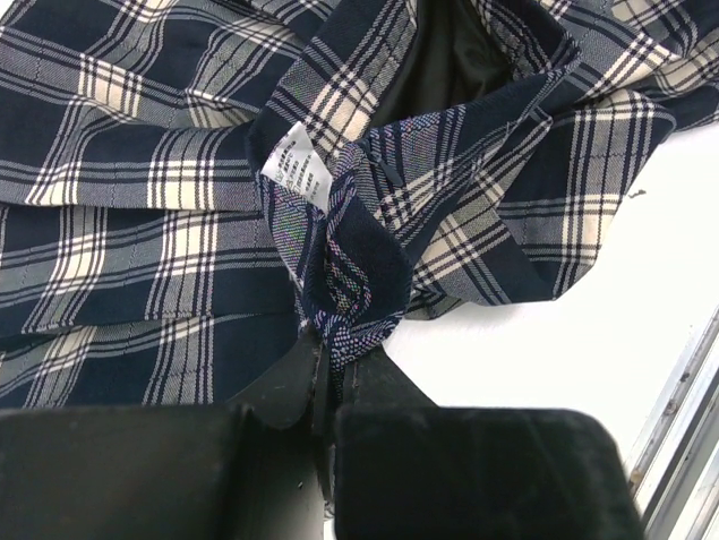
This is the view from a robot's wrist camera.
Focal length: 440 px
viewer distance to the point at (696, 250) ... 0.28 metres.
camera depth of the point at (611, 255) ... 0.28 metres.
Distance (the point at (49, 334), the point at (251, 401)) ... 0.28 metres.
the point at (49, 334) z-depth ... 0.29 metres.
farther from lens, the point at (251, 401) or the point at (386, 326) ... The point at (386, 326).
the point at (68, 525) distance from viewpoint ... 0.03 metres.
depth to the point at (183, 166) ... 0.26 metres.
